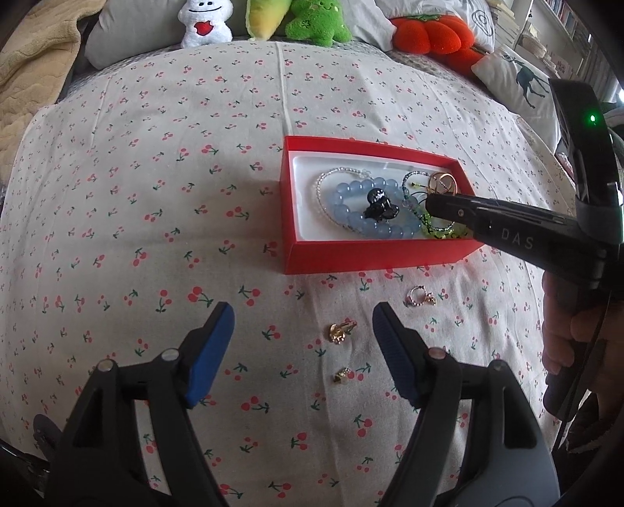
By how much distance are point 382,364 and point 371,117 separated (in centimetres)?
29.7

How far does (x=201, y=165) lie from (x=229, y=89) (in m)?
0.146

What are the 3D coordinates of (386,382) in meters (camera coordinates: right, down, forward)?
(0.064, 0.103, 0.152)

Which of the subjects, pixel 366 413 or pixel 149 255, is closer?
pixel 366 413

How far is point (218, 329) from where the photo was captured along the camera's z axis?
0.309 feet

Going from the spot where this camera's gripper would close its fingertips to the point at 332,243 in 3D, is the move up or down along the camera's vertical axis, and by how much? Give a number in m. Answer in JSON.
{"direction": "up", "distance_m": 0.036}

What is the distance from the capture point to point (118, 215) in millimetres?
180

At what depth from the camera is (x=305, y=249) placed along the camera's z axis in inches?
5.63

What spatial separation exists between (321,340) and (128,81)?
1.464 feet

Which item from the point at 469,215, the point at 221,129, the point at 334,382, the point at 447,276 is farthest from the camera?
the point at 221,129

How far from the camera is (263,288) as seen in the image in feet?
0.563

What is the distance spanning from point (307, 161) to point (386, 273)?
114mm

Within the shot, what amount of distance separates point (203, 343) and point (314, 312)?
0.102 m

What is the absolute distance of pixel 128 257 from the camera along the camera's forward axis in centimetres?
16.2

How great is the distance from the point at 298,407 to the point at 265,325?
0.208 ft

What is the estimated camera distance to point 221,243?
18.0cm

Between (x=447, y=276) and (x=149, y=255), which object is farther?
(x=447, y=276)

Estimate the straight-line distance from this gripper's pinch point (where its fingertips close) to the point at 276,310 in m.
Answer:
0.041

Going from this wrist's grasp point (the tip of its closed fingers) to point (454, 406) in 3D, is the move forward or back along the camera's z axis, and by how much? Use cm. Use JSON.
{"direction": "back", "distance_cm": 8.4}

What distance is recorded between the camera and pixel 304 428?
0.128m

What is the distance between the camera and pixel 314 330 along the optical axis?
163mm

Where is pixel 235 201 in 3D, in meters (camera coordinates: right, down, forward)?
(-0.057, -0.038, 0.201)

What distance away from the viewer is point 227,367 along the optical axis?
14.0 cm

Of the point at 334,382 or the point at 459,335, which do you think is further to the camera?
the point at 459,335

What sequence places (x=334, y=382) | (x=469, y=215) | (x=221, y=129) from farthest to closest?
(x=221, y=129)
(x=334, y=382)
(x=469, y=215)

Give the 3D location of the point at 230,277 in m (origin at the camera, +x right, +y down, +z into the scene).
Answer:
(-0.052, 0.023, 0.169)

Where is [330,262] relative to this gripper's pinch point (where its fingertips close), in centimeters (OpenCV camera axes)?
(2.0, -2.3, 3.6)
